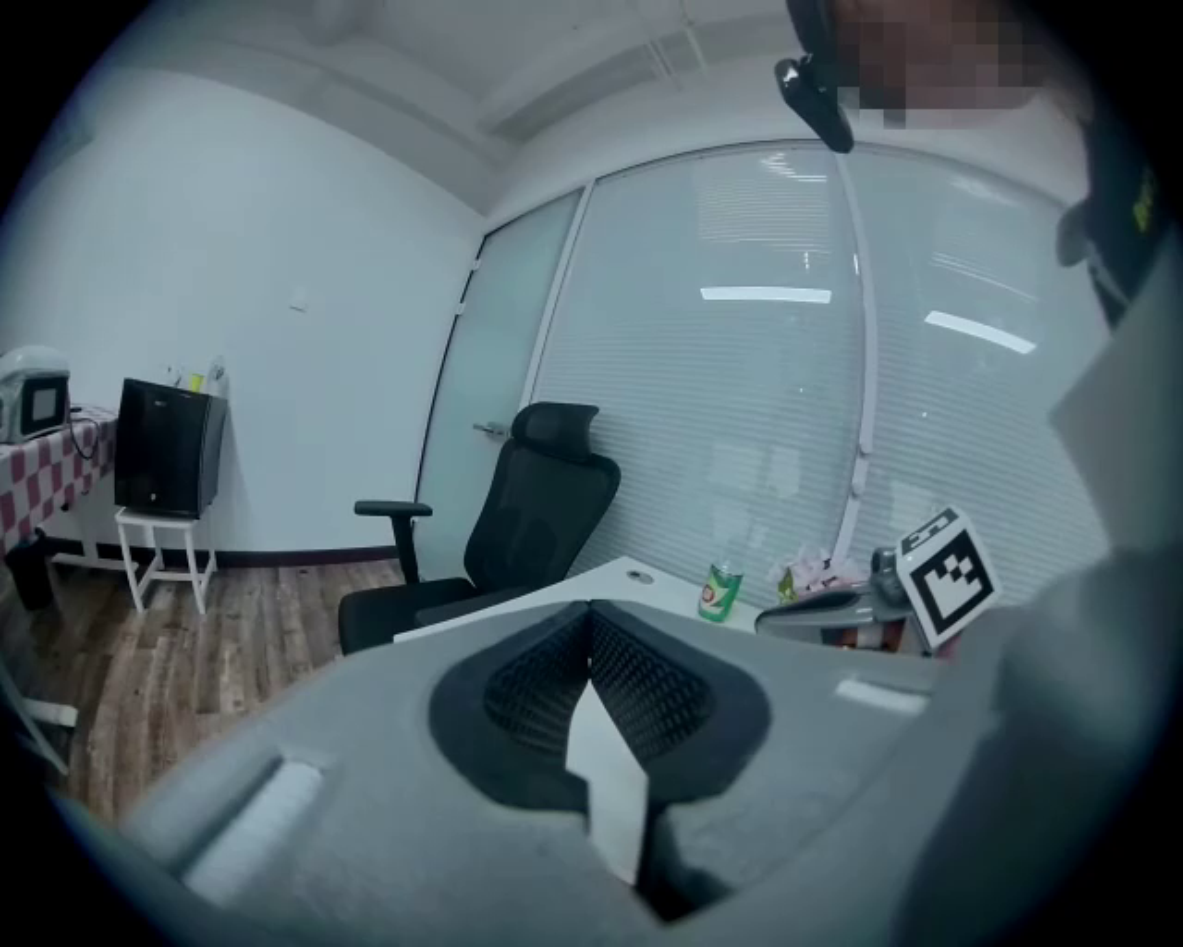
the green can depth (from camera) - 472 millimetres
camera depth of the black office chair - 825 millimetres
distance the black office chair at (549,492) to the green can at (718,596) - 533 millimetres
